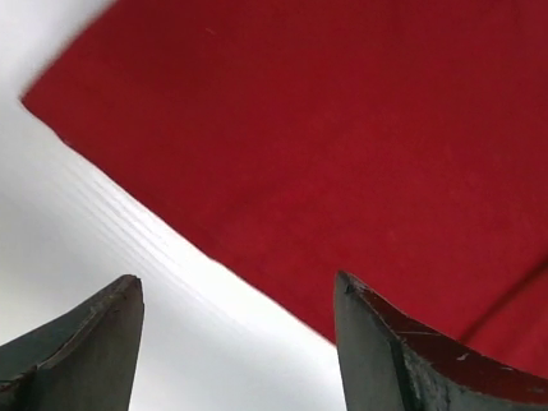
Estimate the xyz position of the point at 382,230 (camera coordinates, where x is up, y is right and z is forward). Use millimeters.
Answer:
(-13, 55, 262)

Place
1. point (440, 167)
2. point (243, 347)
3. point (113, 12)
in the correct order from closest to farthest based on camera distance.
point (113, 12) → point (440, 167) → point (243, 347)

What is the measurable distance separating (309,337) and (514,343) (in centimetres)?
12.5

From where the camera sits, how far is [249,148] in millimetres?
234

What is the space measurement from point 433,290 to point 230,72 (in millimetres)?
163

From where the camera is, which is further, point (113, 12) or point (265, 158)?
point (265, 158)

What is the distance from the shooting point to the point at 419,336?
0.097 m

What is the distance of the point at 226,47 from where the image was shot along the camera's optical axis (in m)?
0.216

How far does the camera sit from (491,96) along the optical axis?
24.4cm

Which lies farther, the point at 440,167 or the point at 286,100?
the point at 440,167

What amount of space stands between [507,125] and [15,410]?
0.248m

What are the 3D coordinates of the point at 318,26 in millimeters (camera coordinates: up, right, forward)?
(77, 19, 219)

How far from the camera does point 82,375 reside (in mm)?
89

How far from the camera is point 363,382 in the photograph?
112 mm

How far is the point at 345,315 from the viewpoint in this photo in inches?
5.17

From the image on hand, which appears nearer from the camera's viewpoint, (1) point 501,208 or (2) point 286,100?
(2) point 286,100

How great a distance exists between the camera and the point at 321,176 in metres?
0.246

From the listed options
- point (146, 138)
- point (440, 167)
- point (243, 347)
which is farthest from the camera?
point (243, 347)

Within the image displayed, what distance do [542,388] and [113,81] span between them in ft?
0.639

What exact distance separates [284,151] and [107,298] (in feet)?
0.453

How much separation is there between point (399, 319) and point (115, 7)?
169 mm

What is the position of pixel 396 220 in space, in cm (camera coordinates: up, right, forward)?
(-0.8, 6.2, 26.2)

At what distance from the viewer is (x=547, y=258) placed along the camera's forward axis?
0.286 metres
